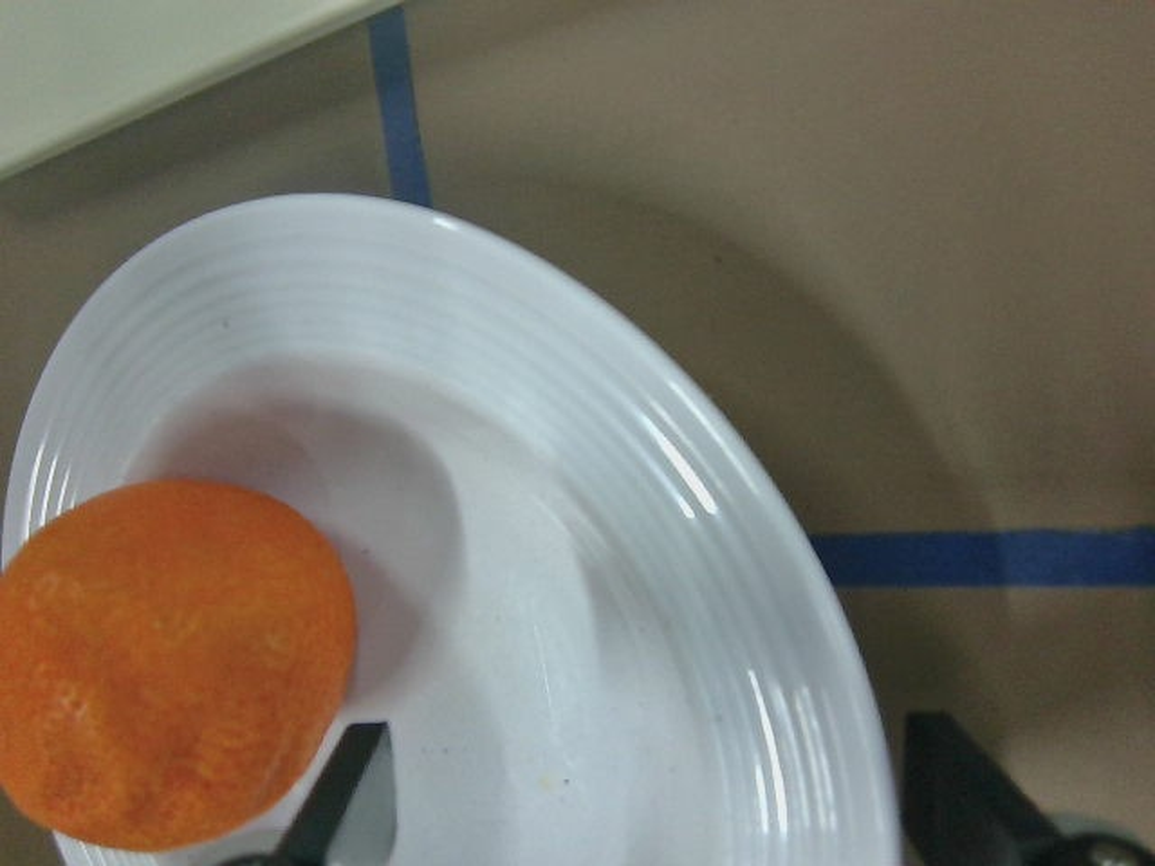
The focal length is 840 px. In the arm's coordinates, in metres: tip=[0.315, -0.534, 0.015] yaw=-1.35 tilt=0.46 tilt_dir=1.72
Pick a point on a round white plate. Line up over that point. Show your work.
Round white plate: at (610, 666)
Spot straight below the gripper: (652, 725)
Gap right in the image ≈ -0.010 m
Gap up in the image ≈ 0.008 m
Image right, in the arm's axes = (cos(yaw), sin(yaw)) = (cos(-1.35), sin(-1.35)) = (0.219, -0.976)
Image up, in the arm's axes = (-sin(yaw), cos(yaw)) = (0.976, 0.219)
Move = gap right * image right + gap up * image up = -0.010 * (0.219, -0.976) + 0.008 * (0.976, 0.219) = (0.006, 0.012) m
New position = tip + move = (0.315, -0.534) + (0.006, 0.012) = (0.321, -0.522) m
Length of the move = sqrt(0.006^2 + 0.012^2) = 0.013 m
Lined up already (within 0.02 m)? 0.013 < 0.02, so yes
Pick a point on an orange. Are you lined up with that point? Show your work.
Orange: at (177, 623)
Spot straight below the gripper: (652, 725)
Gap right in the image ≈ -0.077 m
Gap up in the image ≈ 0.024 m
Image right, in the arm's axes = (cos(yaw), sin(yaw)) = (cos(-1.35), sin(-1.35)) = (0.219, -0.976)
Image up, in the arm's axes = (-sin(yaw), cos(yaw)) = (0.976, 0.219)
Move = gap right * image right + gap up * image up = -0.077 * (0.219, -0.976) + 0.024 * (0.976, 0.219) = (0.007, 0.080) m
New position = tip + move = (0.315, -0.534) + (0.007, 0.080) = (0.322, -0.454) m
Length of the move = sqrt(0.007^2 + 0.080^2) = 0.080 m
Lined up (within 0.02 m)? 0.080 >= 0.02, so no
